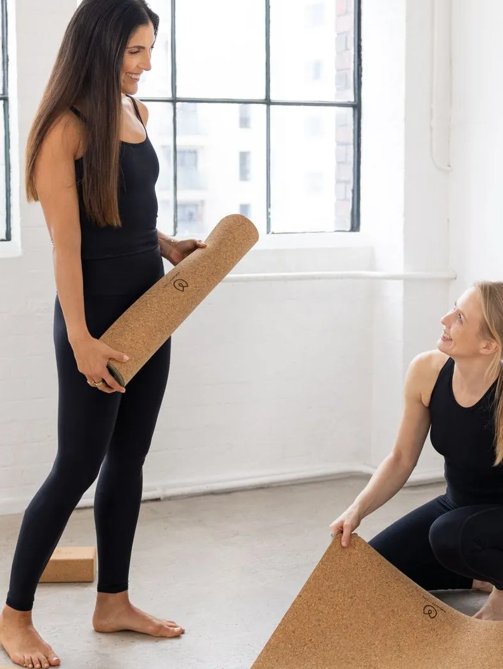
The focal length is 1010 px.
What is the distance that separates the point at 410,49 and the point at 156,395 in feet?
6.71

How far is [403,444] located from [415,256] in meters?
1.54

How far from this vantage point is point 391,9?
3.96 metres

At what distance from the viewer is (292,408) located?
4.08m

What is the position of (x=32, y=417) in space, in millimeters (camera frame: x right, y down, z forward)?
(-789, 298, 3640)

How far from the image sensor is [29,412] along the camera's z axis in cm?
363

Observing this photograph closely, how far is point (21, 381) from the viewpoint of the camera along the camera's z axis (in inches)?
142

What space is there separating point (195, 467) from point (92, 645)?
1439 millimetres

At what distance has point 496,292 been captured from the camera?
2385 mm

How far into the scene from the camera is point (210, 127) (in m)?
3.99

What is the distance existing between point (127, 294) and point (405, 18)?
2043 millimetres

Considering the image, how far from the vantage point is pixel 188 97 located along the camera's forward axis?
3.94 meters

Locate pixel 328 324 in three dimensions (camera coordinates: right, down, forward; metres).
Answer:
(0.31, -0.04, 4.10)

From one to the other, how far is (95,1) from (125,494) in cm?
119

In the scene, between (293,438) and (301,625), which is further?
(293,438)

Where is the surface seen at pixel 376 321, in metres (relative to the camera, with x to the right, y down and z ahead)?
(0.51, -0.05, 4.15)

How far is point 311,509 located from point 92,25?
2039 mm

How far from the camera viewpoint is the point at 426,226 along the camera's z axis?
3.98 metres

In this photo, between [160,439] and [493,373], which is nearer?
[493,373]

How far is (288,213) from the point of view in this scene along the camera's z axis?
417cm
